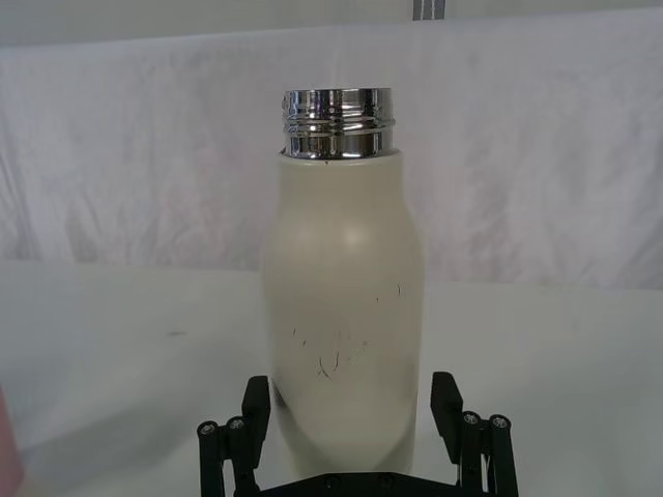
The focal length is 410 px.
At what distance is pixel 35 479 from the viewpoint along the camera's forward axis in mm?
260

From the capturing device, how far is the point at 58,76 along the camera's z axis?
1.893 ft

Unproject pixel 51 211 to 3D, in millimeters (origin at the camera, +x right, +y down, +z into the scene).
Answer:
(-462, -70, 657)

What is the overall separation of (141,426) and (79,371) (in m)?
0.11

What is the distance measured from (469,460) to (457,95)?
459 mm

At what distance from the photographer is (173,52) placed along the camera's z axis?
0.54m

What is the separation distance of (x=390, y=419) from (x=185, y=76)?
1.749 ft

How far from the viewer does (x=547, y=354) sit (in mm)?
366

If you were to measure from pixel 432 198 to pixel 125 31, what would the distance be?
0.65 meters

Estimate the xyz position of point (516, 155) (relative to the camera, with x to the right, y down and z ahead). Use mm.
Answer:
(227, -125, 510)

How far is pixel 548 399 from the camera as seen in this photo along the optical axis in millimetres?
312

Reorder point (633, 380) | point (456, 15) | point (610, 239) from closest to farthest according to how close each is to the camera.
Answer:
1. point (633, 380)
2. point (610, 239)
3. point (456, 15)

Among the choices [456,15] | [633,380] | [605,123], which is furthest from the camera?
[456,15]

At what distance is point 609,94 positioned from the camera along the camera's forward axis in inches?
18.58

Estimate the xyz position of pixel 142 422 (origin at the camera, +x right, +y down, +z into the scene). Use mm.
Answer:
(-144, 126, 303)

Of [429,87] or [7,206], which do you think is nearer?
[429,87]

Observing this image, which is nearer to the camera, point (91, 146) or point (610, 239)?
point (610, 239)

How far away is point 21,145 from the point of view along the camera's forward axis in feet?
2.05

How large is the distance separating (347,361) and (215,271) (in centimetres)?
46.9

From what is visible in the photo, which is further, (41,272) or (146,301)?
(41,272)

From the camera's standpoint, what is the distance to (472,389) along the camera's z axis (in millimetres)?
325

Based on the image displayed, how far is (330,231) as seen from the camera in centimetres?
14.1

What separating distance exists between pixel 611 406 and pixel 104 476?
359 mm
